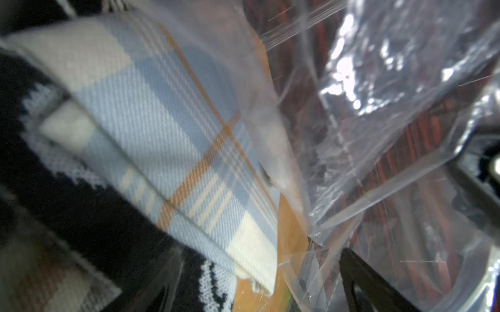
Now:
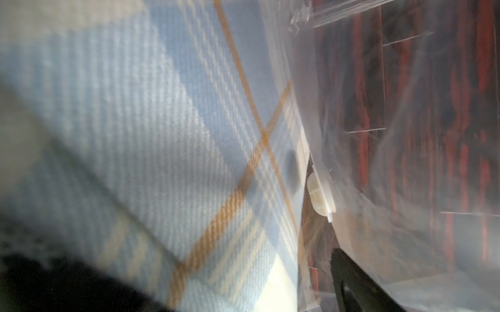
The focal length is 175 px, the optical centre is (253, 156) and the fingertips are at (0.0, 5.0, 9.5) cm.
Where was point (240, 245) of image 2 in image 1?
[210, 197]
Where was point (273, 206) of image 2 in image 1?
[240, 177]
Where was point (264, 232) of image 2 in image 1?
[231, 192]
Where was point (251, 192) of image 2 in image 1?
[216, 163]
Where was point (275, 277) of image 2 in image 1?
[247, 227]
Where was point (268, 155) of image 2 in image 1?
[231, 141]
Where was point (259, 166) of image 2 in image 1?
[223, 148]
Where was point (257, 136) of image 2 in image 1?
[219, 128]
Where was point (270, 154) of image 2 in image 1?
[234, 141]
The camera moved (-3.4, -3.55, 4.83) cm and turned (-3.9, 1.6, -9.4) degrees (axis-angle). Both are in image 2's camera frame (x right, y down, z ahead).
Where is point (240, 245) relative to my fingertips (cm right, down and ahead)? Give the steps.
Same point in image 1: (210, 197)
Lens distortion: small
Corrected for the turn = (210, 197) rotated by (3.9, -1.6, 9.4) degrees = (200, 177)
Disparity in y = 177 - 245 = -68 px
Pixels from centre = 177 - 156 = 21 px
Depth = (focal length * move down - pixels from centre * move ahead) / disparity = (175 * (-3.55) - 21 * 4.83) / (-68) = (-621.25 - 101.43) / (-68) = -722.68 / (-68) = 10.6 cm
Right of the camera: about -0.8 cm
Down from the camera: about 5.0 cm
From the fingertips = (right, down, depth) - fingertips = (-0.8, 5.0, 10.6) - (0.0, 5.0, 9.5) = (-0.8, 0.0, 1.1) cm
Between the fingers? maybe
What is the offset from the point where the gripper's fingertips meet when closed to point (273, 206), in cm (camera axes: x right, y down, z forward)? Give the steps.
Same point in image 1: (240, 177)
Lens distortion: small
Corrected for the turn = (240, 177) rotated by (3.9, -1.6, 9.4) degrees = (233, 162)
Disparity in y = 162 - 206 = -44 px
Pixels from centre = 162 - 156 = 6 px
Depth = (focal length * move down - pixels from centre * move ahead) / disparity = (175 * (-3.55) - 6 * 4.83) / (-44) = (-621.25 - 28.98) / (-44) = -650.23 / (-44) = 14.8 cm
Right of the camera: about 1.6 cm
Down from the camera: about 3.9 cm
From the fingertips = (right, down, depth) - fingertips = (1.6, 3.9, 14.8) - (0.0, 5.0, 9.5) = (1.6, -1.1, 5.3) cm
Between the fingers? no
